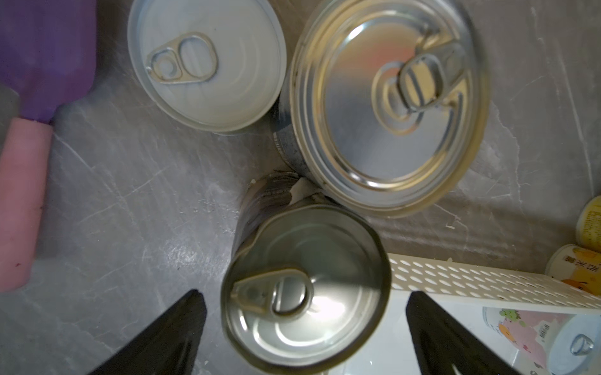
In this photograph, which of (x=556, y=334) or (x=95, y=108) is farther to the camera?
(x=556, y=334)

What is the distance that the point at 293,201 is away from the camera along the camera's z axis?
9.1cm

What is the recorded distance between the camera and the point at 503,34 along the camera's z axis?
213 millimetres

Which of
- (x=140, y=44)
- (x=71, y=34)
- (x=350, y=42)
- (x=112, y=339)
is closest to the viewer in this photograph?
(x=350, y=42)

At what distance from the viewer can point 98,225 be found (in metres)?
0.166

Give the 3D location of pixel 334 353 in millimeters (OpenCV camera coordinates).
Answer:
(16, 71, 100)

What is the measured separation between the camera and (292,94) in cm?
7.5

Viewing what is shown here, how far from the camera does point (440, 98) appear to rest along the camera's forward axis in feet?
0.288

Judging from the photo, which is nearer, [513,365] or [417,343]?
[417,343]

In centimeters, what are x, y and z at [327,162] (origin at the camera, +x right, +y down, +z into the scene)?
(1.1, -0.9, 8.2)

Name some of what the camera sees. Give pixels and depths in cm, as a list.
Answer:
- narrow can (309, 261): 8.9 cm
- low can (207, 62): 11.0 cm
- wide can (388, 109): 8.6 cm
- basket (458, 277): 18.8 cm

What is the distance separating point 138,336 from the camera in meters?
0.072

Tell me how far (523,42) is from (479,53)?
0.752 feet

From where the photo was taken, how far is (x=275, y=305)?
0.090 m

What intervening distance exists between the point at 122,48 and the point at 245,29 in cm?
10.6

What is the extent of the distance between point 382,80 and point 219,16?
0.289 feet

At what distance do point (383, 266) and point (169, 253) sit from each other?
0.170 meters

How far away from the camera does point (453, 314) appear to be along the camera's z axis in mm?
260
